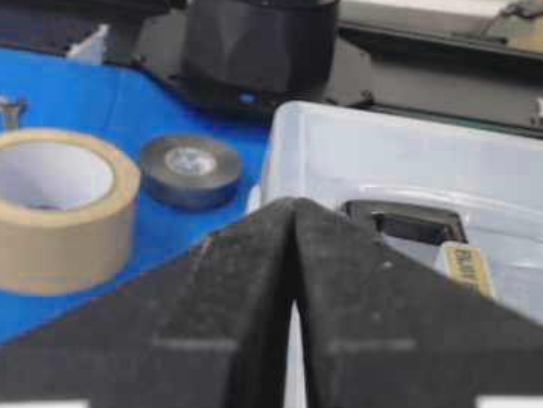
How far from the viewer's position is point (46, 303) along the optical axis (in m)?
0.554

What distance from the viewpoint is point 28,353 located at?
0.292ft

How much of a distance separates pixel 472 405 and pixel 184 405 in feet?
0.078

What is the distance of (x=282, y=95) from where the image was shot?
2.492ft

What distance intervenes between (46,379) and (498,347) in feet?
0.130

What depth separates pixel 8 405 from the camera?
0.081 m

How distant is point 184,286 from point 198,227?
53.4 cm

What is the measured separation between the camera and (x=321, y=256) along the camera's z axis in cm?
12.0

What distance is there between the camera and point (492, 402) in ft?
0.260

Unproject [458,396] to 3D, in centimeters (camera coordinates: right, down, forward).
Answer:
(1.5, 1.6, 8.0)

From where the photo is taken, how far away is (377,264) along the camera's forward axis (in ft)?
0.382

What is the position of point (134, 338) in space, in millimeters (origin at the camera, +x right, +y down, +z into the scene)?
(-13, 13, 94)

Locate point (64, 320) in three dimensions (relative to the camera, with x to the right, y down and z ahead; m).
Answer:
(-0.020, 0.011, 0.099)

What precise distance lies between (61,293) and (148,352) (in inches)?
19.10

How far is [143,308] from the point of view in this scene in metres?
0.102

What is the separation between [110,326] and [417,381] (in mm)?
31

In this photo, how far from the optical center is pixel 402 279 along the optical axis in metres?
0.110
